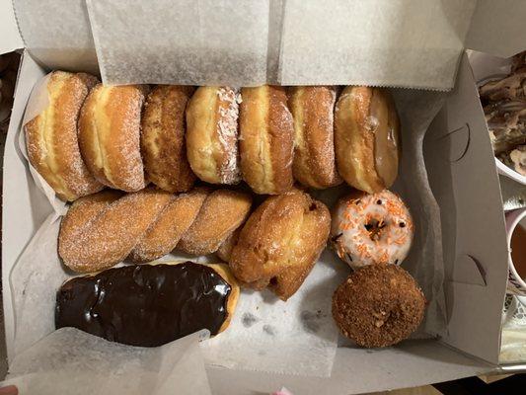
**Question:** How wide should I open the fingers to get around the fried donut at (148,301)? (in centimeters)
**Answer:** Around 6.7 centimeters

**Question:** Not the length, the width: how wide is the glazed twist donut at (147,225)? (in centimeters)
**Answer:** Around 6.1 centimeters

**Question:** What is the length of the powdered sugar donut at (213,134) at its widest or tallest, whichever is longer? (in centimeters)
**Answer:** Around 7.6 centimeters

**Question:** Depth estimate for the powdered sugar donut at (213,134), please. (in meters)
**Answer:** Around 0.624 meters

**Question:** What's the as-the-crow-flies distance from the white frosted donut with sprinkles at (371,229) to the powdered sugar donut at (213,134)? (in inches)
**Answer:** Around 6.9 inches

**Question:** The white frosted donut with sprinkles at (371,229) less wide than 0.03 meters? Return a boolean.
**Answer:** False

